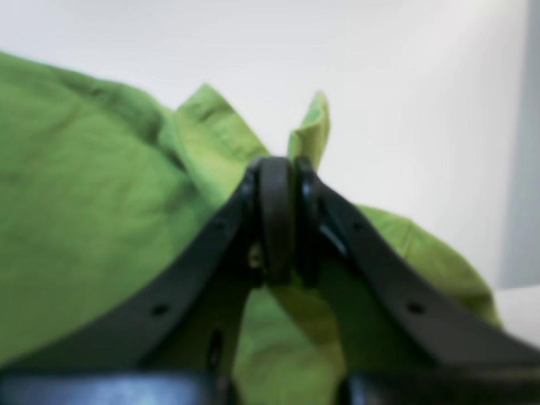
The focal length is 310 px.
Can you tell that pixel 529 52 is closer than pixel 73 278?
No

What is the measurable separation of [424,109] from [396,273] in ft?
0.666

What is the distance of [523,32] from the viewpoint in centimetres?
27.0

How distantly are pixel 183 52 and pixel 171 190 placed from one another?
103mm

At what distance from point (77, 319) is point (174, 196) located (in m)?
0.077

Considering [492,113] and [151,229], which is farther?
[492,113]

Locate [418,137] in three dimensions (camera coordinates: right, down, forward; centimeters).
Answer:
(10.8, -4.7, 21.6)

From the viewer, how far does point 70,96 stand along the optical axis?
0.196 metres

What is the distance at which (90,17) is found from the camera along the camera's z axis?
0.704 ft

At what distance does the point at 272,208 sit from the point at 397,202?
13.2 centimetres

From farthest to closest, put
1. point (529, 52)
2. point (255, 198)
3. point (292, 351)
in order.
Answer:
point (529, 52), point (292, 351), point (255, 198)

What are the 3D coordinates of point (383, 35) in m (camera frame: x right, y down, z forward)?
(0.093, -0.137, 0.246)

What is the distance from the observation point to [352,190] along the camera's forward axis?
19.5 cm

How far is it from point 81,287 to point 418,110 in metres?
0.244

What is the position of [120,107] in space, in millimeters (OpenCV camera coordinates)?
(-92, -59, 197)

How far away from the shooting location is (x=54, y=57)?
20.2cm

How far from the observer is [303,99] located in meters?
0.215

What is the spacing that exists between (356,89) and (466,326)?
20.4 cm

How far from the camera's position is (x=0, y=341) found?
15.2 cm

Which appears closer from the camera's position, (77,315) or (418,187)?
(77,315)

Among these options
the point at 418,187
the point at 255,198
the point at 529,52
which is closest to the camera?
the point at 255,198

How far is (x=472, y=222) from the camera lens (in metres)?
0.197

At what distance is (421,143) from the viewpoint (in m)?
0.215
